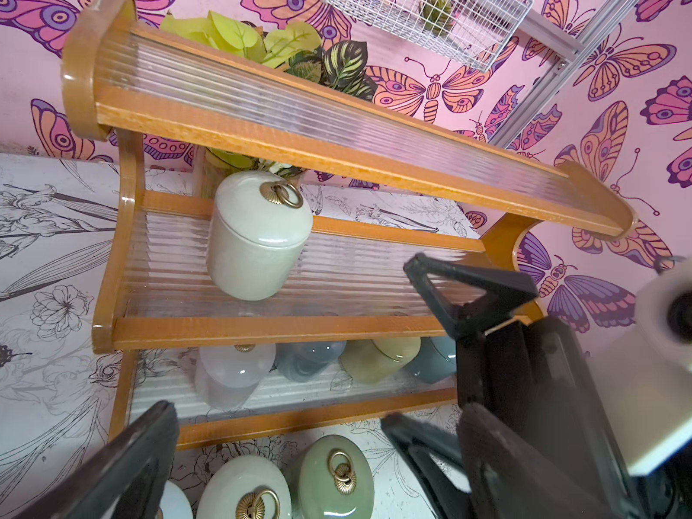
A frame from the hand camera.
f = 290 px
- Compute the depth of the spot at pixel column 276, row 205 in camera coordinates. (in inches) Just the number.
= 7.9
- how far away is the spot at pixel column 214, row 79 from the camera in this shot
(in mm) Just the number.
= 171
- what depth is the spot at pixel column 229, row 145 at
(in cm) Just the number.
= 14.3
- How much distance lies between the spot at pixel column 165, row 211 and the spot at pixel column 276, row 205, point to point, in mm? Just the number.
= 133
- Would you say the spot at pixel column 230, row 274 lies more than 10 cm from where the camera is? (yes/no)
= Yes.
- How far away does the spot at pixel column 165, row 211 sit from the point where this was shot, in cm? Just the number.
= 25.8
